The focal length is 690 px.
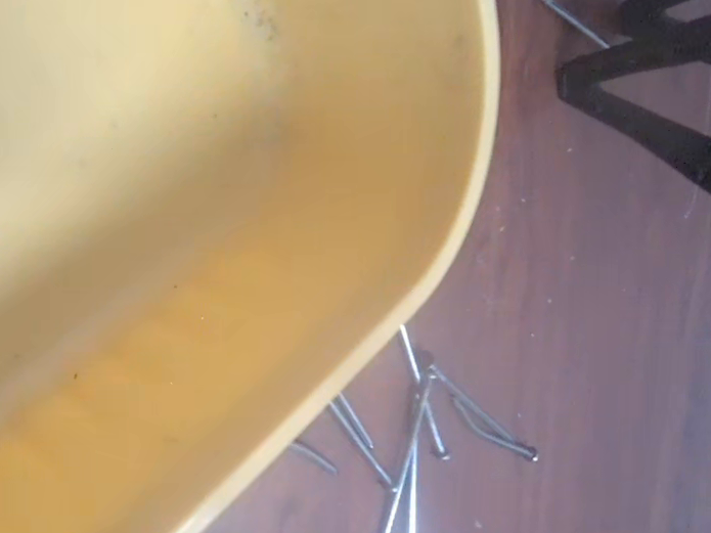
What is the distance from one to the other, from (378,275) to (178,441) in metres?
0.060

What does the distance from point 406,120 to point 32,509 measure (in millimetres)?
125

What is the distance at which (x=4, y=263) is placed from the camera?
151 millimetres

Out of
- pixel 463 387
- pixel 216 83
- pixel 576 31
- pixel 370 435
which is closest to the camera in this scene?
pixel 216 83

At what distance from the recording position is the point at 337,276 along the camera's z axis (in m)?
0.175

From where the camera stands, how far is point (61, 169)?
0.527ft

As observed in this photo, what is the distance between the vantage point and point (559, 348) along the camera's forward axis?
0.369 metres

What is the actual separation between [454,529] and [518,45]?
192mm

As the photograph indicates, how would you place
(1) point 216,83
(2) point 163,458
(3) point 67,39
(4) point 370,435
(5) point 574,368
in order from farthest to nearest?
(5) point 574,368 → (4) point 370,435 → (1) point 216,83 → (3) point 67,39 → (2) point 163,458

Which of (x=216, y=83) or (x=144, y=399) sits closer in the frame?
(x=144, y=399)

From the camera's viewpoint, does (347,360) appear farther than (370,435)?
No

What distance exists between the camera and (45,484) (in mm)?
137

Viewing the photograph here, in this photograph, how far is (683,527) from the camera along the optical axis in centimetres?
52.7

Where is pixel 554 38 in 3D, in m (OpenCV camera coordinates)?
(0.075, -0.087, 0.326)

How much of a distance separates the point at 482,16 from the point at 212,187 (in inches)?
3.03

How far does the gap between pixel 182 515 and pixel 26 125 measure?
3.68 inches

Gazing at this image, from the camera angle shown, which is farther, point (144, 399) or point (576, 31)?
point (576, 31)

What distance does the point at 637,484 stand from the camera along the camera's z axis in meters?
0.461

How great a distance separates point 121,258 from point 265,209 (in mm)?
45

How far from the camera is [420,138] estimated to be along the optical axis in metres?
0.184

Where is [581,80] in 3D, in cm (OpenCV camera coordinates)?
(8.6, -7.2, 33.1)

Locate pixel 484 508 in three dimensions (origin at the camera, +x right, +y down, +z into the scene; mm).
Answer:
(53, 104, 340)

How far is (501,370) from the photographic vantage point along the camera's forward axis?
0.334 meters
